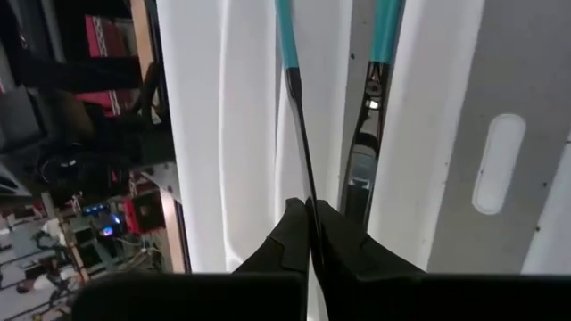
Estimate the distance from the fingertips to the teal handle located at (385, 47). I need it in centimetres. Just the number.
8.0
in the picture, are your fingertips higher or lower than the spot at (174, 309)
higher
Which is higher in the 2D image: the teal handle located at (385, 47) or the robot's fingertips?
the teal handle located at (385, 47)
